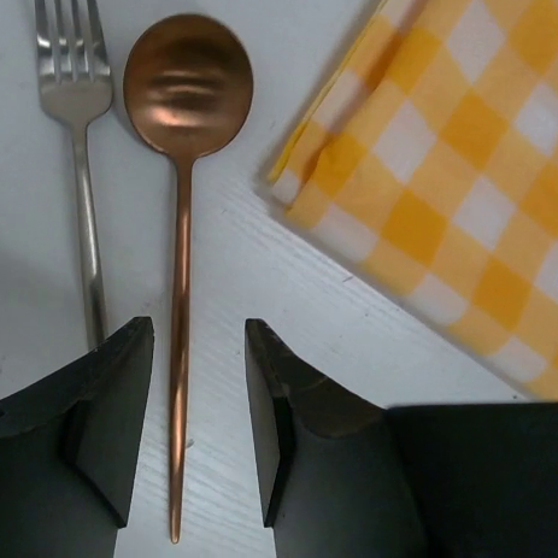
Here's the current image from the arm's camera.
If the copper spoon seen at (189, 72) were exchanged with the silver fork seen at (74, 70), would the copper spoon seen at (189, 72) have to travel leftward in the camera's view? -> yes
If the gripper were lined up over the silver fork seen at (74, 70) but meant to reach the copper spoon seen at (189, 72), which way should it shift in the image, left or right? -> right
